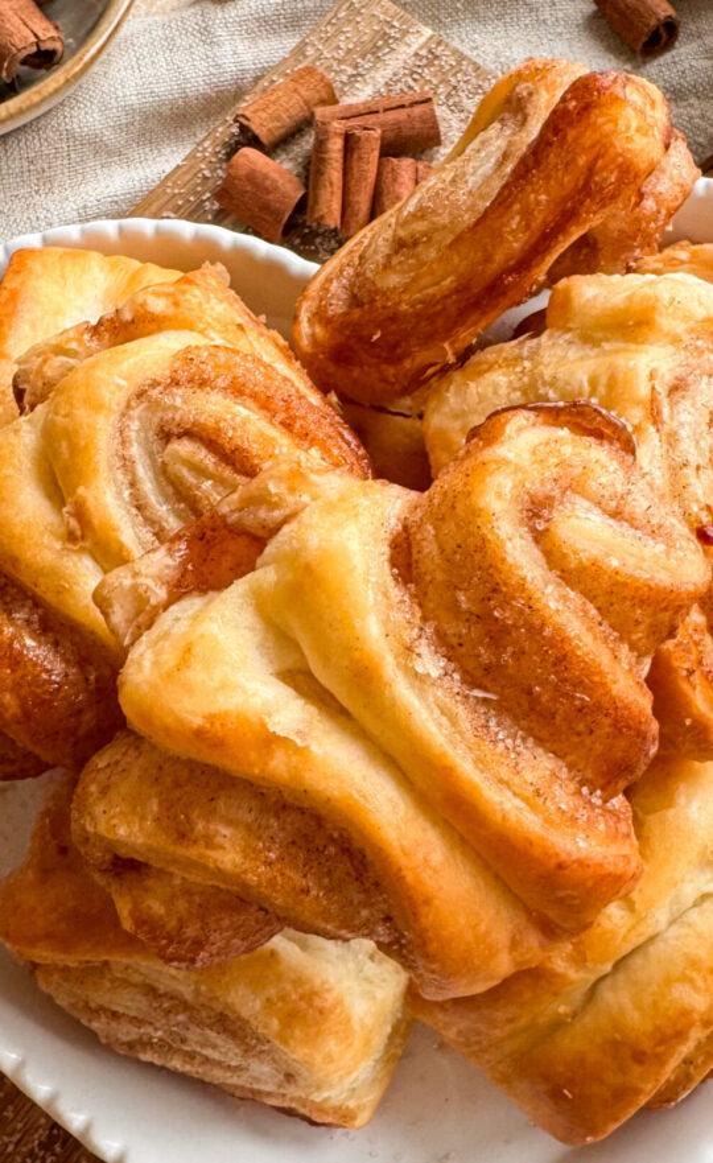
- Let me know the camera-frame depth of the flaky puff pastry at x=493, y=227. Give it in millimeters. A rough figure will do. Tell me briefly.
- 393 millimeters from the camera.
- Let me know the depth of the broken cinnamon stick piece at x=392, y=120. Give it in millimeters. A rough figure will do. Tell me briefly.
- 521 millimeters from the camera.
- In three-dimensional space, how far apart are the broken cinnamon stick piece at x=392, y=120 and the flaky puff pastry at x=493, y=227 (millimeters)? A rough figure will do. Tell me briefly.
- ~140 millimeters
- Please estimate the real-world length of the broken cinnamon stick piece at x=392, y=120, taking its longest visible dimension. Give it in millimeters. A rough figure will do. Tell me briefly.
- Roughly 35 millimeters.
